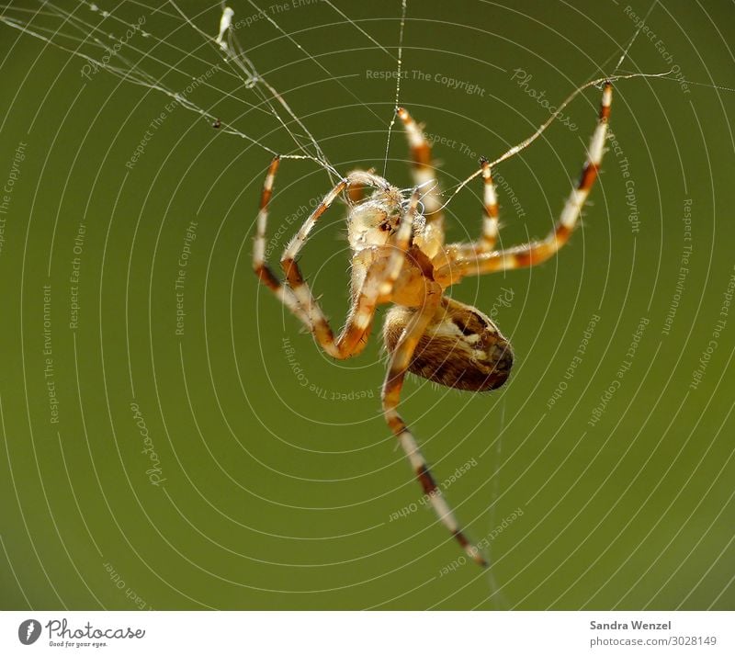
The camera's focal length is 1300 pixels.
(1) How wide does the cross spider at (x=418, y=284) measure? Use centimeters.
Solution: 2.5 cm
